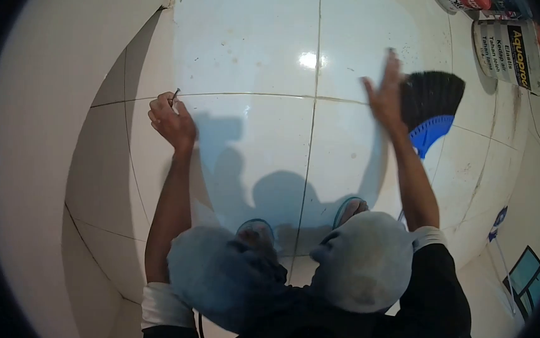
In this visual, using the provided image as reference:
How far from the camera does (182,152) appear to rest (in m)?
0.381

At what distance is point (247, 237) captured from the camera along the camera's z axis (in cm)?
52.0

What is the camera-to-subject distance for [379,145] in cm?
46.0

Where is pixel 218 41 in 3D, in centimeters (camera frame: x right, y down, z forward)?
(-11.8, -28.0, 35.1)

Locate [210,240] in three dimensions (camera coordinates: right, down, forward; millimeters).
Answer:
(-66, 79, 199)

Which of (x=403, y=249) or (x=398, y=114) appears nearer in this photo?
(x=403, y=249)

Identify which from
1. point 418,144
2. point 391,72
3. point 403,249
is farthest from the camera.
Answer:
point 418,144

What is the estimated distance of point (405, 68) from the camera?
1.182 ft

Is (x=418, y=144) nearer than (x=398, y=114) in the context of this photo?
No

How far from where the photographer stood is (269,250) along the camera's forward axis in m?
0.541

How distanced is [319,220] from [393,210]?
0.246m

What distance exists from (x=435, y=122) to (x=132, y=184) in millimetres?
952

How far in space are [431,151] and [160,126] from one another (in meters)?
0.777

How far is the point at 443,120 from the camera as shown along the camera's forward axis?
16.25 inches

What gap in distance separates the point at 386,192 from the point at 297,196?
283mm

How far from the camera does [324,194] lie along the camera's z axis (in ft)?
1.675

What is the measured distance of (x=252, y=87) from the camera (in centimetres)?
40.0

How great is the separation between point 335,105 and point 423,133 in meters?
0.300

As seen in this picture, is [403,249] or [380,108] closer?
[403,249]

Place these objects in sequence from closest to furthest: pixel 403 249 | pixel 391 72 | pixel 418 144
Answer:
pixel 403 249 → pixel 391 72 → pixel 418 144

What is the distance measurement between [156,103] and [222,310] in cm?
41.6

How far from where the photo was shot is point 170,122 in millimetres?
369

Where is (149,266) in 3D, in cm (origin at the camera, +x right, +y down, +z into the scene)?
(-19.8, 16.1, 24.1)
